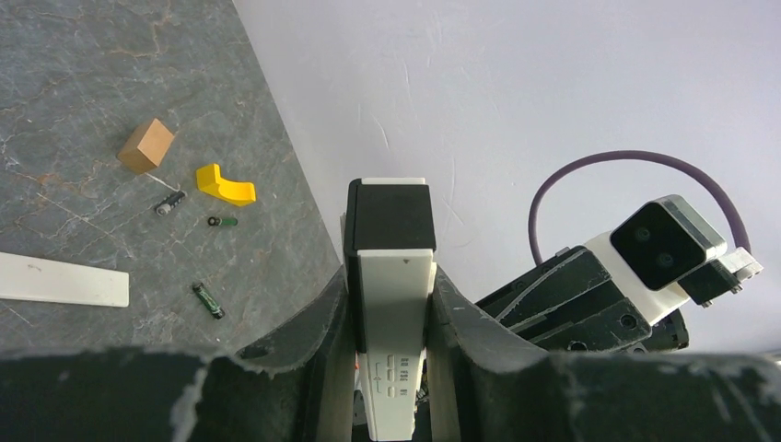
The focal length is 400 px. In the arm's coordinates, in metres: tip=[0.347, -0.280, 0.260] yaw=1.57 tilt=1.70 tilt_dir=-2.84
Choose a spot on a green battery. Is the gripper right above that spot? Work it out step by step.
Green battery: pixel (199, 287)
Going straight down, the gripper lands: left of the picture
Error right in the picture ~ 0.077 m
Error up in the picture ~ 0.186 m
Picture right, in the arm's axes = (cos(yaw), sin(yaw)) = (cos(1.57), sin(1.57)) = (0.001, 1.000)
Picture up, in the arm's axes = (-sin(yaw), cos(yaw)) = (-1.000, 0.001)
Move = error right * picture right + error up * picture up = 0.077 * (0.001, 1.000) + 0.186 * (-1.000, 0.001) = (-0.186, 0.077) m
Goal = tip + move = (0.347, -0.280) + (-0.186, 0.077) = (0.161, -0.203) m
Length of the move = sqrt((-0.186)**2 + 0.077**2) = 0.201 m
Lined up (within 0.02 m)? 0.201 >= 0.02, so no
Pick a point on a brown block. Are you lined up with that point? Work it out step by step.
Brown block: pixel (147, 145)
Going straight down, the gripper lands: left of the picture
Error right in the picture ~ -0.057 m, ignoring height (the point only appears right of the landing spot because of the viewpoint)
Error up in the picture ~ 0.228 m
Picture right, in the arm's axes = (cos(yaw), sin(yaw)) = (cos(1.57), sin(1.57)) = (0.001, 1.000)
Picture up, in the arm's axes = (-sin(yaw), cos(yaw)) = (-1.000, 0.001)
Move = error right * picture right + error up * picture up = -0.057 * (0.001, 1.000) + 0.228 * (-1.000, 0.001) = (-0.228, -0.057) m
Goal = tip + move = (0.347, -0.280) + (-0.228, -0.057) = (0.119, -0.337) m
Length of the move = sqrt((-0.228)**2 + (-0.057)**2) = 0.235 m
Lined up (within 0.02 m)? 0.235 >= 0.02, so no
